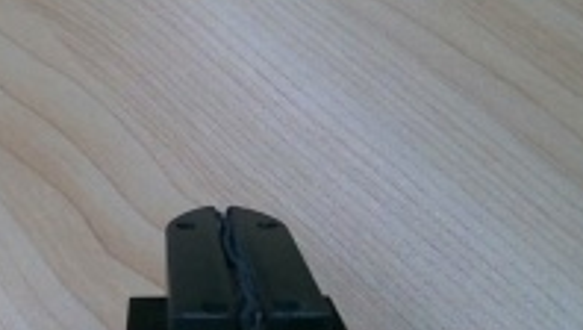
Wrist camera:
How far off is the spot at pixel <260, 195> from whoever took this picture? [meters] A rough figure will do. 0.18 m
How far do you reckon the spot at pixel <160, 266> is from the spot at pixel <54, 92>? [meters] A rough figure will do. 0.07 m
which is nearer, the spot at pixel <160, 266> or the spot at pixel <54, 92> the spot at pixel <160, 266>
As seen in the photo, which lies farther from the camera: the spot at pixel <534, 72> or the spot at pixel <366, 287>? the spot at pixel <534, 72>
